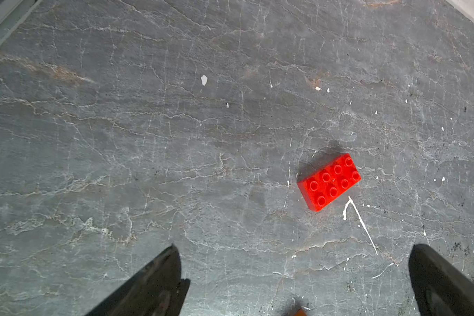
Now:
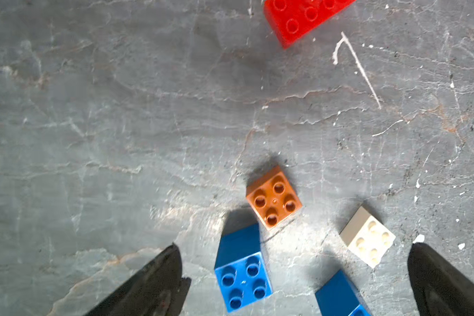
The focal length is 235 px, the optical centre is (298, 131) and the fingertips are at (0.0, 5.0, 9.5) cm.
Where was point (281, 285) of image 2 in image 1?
out of view
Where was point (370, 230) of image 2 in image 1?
out of view
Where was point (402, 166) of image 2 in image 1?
[396, 305]
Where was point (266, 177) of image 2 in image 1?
out of view
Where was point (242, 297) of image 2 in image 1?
out of view
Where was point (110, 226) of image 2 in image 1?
out of view
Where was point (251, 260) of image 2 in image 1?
out of view
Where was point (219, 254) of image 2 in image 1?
out of view
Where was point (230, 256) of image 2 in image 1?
out of view
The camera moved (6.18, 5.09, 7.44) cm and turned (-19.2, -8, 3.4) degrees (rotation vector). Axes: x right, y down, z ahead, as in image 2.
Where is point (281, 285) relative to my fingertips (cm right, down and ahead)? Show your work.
In image 1: out of view, so can't triangulate
Depth ~ 20.2 cm
Right of the camera ~ -1.4 cm
Down from the camera ~ 12.5 cm
From the fingertips = (right, down, depth) - fingertips = (-1.4, 12.5, 20.2) - (0.0, 5.0, 9.5) = (-1.4, 7.5, 10.7) cm
If I closed now, would that point be between the fingertips? no
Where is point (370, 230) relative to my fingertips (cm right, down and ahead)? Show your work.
In image 1: out of view, so can't triangulate
Depth ~ 19.0 cm
Right of the camera ~ 5.8 cm
Down from the camera ~ 7.6 cm
From the fingertips = (right, down, depth) - fingertips = (5.8, 7.6, 19.0) - (0.0, 5.0, 9.5) = (5.8, 2.6, 9.5) cm
If I closed now, would that point be between the fingertips? no
